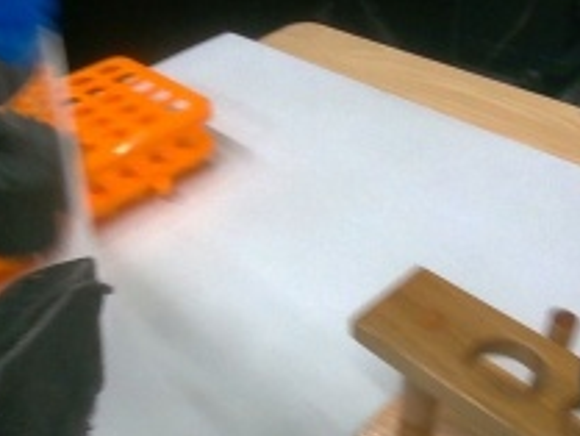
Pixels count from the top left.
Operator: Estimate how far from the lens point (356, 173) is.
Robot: Approx. 15.7in.
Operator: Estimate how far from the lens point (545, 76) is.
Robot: Approx. 62.5in.
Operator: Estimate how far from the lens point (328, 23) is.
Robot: Approx. 64.1in.
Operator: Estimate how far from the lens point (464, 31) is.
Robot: Approx. 61.7in.
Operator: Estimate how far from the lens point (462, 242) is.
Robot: Approx. 13.3in.
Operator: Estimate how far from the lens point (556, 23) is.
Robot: Approx. 57.5in.
